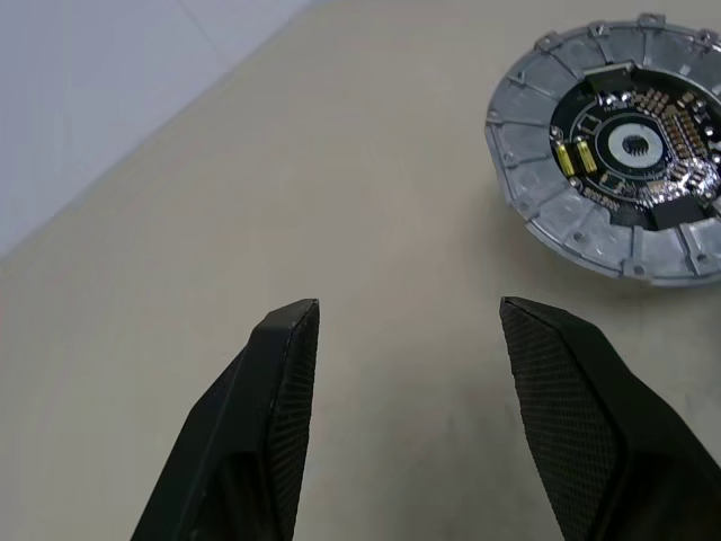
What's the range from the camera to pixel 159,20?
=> Depth: 0.386 m.
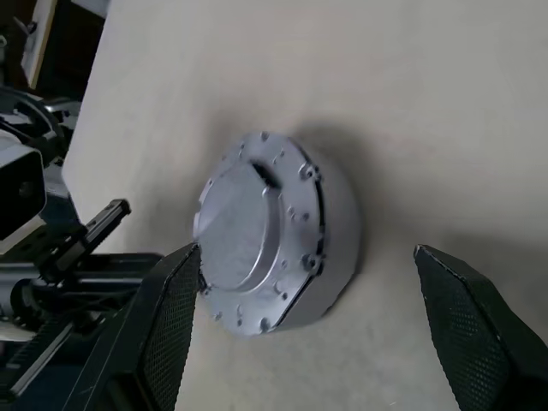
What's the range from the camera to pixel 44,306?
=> Depth: 0.171 m.
